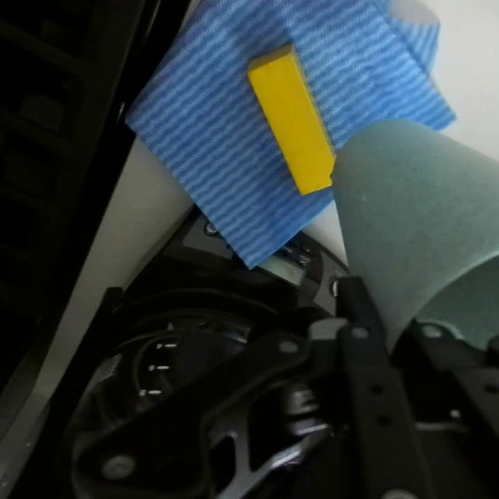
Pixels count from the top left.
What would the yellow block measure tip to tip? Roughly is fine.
Roughly 3 inches.
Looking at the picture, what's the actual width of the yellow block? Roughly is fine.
Roughly 1 inch.
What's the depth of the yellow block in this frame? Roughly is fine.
Roughly 11 inches.
